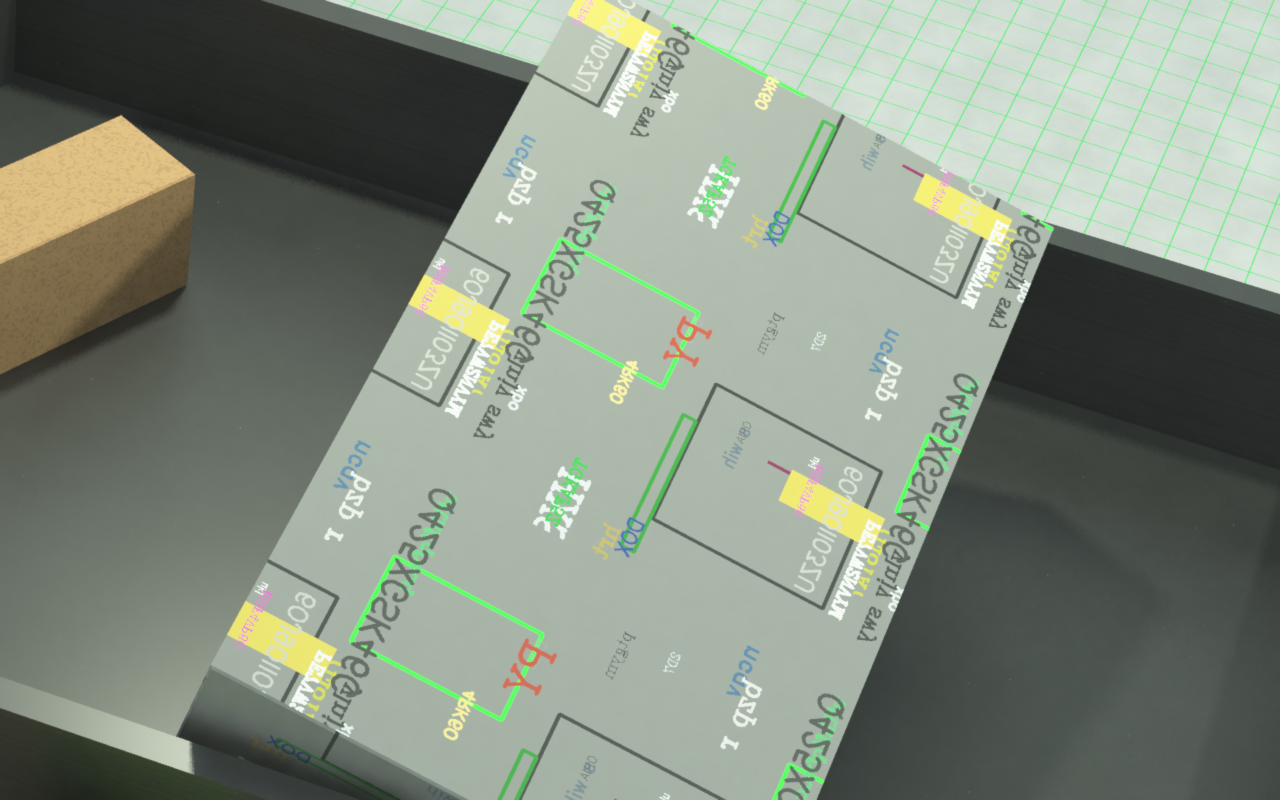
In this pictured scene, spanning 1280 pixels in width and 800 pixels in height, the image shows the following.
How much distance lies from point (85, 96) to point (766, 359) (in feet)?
1.256

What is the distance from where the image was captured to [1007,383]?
145.1cm

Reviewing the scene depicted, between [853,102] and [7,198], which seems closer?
[7,198]

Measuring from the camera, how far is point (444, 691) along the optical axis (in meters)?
1.158

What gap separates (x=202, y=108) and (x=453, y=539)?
36.9 cm

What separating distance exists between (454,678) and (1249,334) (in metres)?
0.391

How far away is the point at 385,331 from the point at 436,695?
0.296 metres

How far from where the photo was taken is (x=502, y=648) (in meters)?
1.172

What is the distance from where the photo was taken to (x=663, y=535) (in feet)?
3.976

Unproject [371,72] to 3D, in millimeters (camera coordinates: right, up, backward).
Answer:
(-106, 129, -1458)

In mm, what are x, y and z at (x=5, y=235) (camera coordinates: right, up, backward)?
(-231, 60, -1351)

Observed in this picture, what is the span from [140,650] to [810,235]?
27.3 centimetres

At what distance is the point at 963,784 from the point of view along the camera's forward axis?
1286mm

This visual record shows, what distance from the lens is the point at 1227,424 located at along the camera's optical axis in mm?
1430

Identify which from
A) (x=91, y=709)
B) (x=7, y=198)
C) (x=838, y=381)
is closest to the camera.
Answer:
(x=91, y=709)

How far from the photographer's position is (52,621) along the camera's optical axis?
1285 millimetres

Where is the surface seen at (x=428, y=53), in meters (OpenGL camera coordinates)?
(-0.082, 0.135, -1.443)

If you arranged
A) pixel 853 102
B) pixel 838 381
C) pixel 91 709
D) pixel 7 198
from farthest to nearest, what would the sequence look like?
pixel 853 102 → pixel 7 198 → pixel 838 381 → pixel 91 709

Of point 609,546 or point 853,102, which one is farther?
point 853,102

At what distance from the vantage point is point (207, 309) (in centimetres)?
142.1

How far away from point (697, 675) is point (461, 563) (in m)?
0.084

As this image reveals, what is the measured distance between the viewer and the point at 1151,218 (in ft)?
8.526

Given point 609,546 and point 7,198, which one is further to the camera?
point 7,198
